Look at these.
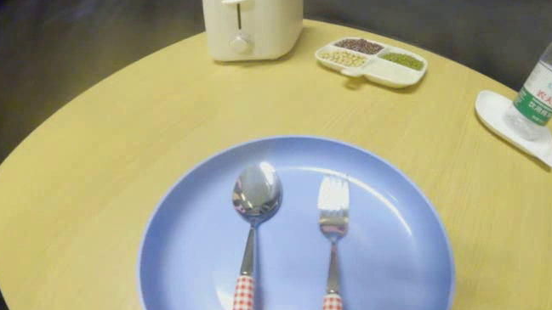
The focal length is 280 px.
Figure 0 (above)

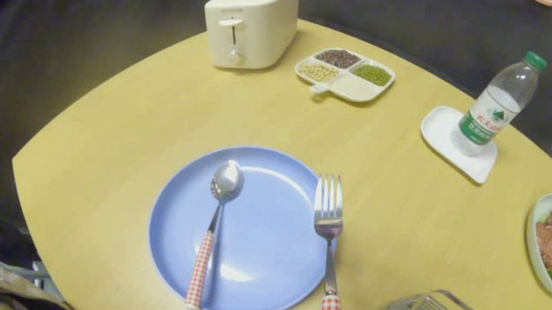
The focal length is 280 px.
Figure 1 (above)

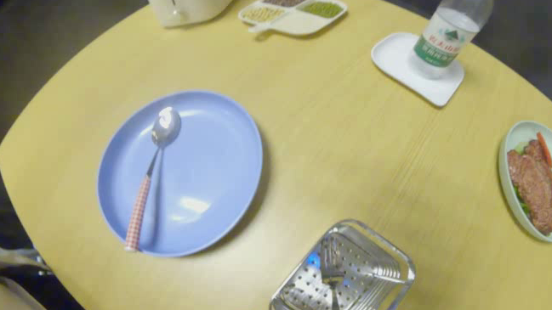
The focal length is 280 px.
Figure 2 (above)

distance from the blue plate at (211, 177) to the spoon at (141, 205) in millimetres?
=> About 86 mm.
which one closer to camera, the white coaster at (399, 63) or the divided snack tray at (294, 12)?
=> The white coaster.
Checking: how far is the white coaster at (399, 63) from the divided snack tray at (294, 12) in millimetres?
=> About 208 mm.
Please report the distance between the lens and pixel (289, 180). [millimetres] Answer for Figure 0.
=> About 219 mm.
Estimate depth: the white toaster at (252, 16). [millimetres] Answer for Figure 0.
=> About 345 mm.
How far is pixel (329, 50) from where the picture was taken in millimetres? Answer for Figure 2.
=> About 392 mm.
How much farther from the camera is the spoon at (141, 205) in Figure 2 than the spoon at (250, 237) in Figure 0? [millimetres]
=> 87 mm.
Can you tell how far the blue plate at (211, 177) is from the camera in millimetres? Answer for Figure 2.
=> About 307 mm.
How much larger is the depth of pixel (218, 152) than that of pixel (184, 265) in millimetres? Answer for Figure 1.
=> About 76 mm.
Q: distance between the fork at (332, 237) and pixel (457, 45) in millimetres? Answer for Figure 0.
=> About 578 mm.
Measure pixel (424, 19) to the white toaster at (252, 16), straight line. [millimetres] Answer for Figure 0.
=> About 398 mm.
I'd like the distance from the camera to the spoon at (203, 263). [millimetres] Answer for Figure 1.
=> About 254 mm.
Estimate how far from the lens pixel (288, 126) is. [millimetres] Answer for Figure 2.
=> About 336 mm.
